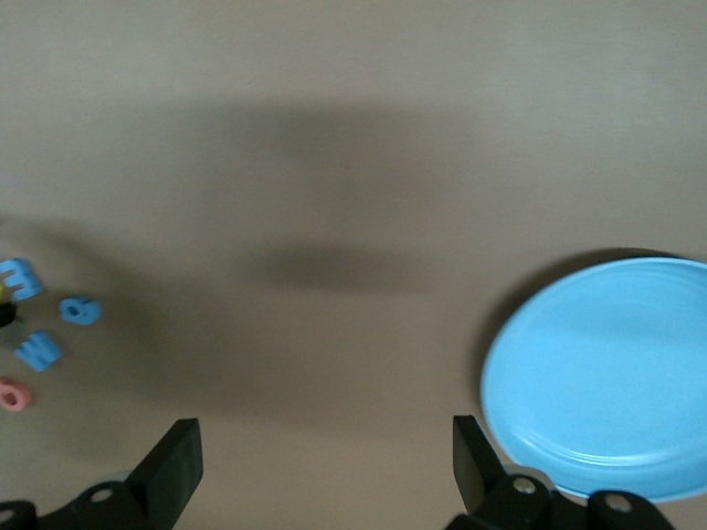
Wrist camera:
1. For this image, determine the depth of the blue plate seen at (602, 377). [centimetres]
around 31.1 cm
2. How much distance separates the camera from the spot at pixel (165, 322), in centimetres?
around 37.1 cm
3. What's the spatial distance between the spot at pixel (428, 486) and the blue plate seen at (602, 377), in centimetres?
around 17.9 cm
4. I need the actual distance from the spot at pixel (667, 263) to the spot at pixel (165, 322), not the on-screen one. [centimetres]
around 37.9 cm
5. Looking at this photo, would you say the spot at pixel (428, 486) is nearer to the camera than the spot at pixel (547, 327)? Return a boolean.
false
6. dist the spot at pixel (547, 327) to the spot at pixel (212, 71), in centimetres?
around 29.4 cm
